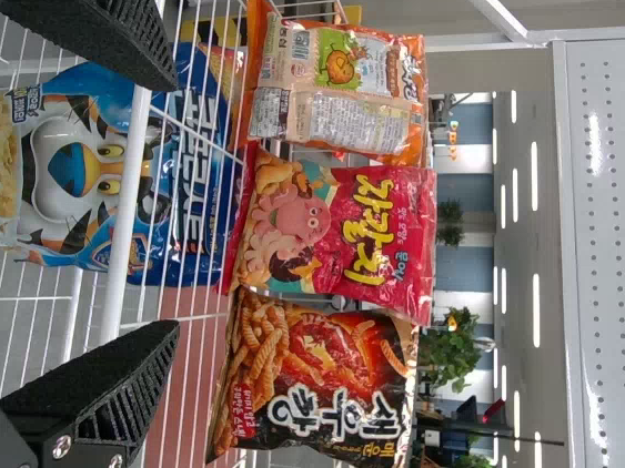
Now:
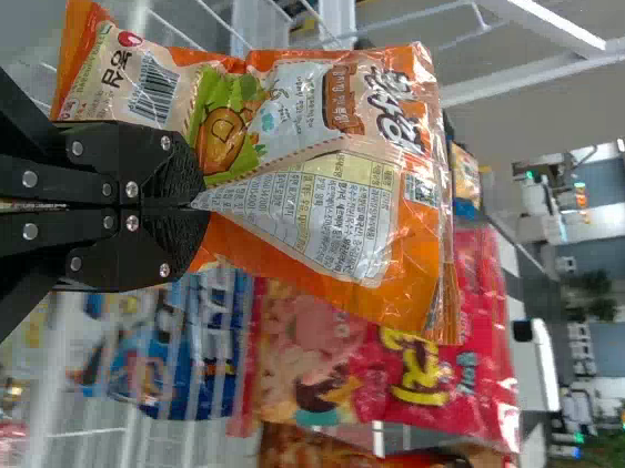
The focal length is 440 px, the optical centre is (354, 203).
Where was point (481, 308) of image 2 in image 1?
[413, 217]
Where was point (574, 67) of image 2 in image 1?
[501, 45]
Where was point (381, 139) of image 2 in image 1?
[404, 98]
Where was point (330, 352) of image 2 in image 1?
[302, 237]
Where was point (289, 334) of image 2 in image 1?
[272, 221]
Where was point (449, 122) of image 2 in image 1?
hidden
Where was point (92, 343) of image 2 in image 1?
[73, 217]
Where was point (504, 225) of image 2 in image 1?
hidden
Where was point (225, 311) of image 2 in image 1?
[203, 201]
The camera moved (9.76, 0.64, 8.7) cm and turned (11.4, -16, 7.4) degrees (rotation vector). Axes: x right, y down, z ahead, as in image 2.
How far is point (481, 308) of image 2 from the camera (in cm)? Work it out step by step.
In image 1: (413, 217)
Lens distortion: small
With the camera's turn undone = (413, 217) rotated by (-11.4, 16, -7.4) degrees = (558, 294)
Parallax in x = 558 - 481 = 77 px
Pixels from centre = 558 - 354 = 204 px
Depth = (focal length * move right - pixels from centre * move ahead) / parallax = (440 * 9.76 - 204 * 8.7) / 77 = (4294.4 - 1774.8) / 77 = 2519.6 / 77 = 32.7 cm
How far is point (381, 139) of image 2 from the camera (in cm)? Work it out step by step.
In image 1: (404, 98)
Lens distortion: small
With the camera's turn undone = (404, 98) rotated by (-11.4, 16, -7.4) degrees = (523, 170)
Parallax in x = 523 - 381 = 142 px
Pixels from centre = 523 - 354 = 169 px
Depth = (focal length * move right - pixels from centre * move ahead) / parallax = (440 * 9.76 - 169 * 8.7) / 142 = (4294.4 - 1470.3) / 142 = 2824.1 / 142 = 19.9 cm
